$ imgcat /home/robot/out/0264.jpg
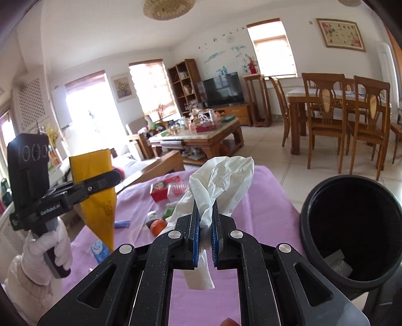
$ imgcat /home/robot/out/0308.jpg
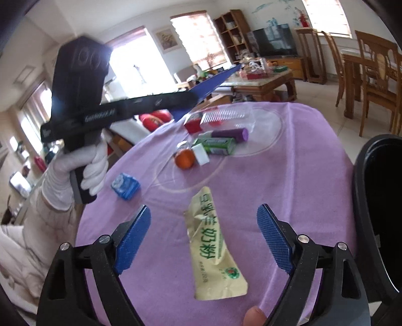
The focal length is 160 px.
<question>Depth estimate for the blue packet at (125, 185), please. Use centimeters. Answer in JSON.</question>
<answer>{"answer_cm": 29.2}</answer>
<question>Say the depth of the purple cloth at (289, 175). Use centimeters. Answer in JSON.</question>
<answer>{"answer_cm": 18.0}</answer>
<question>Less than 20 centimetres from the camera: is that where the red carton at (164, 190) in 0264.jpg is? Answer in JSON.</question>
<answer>{"answer": false}</answer>
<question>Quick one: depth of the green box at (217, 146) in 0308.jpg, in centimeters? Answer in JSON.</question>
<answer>{"answer_cm": 28.3}</answer>
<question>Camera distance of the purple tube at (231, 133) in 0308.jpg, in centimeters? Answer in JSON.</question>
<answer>{"answer_cm": 28.8}</answer>
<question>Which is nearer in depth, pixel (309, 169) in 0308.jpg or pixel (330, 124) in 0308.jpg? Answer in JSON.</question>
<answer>{"answer": "pixel (309, 169) in 0308.jpg"}</answer>
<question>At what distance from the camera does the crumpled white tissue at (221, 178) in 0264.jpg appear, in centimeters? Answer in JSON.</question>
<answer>{"answer_cm": 12.2}</answer>
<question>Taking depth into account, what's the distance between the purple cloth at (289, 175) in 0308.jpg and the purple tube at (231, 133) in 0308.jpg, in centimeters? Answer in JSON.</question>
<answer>{"answer_cm": 14.4}</answer>
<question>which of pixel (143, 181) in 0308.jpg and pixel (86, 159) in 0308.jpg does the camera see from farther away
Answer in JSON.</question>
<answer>{"answer": "pixel (143, 181) in 0308.jpg"}</answer>
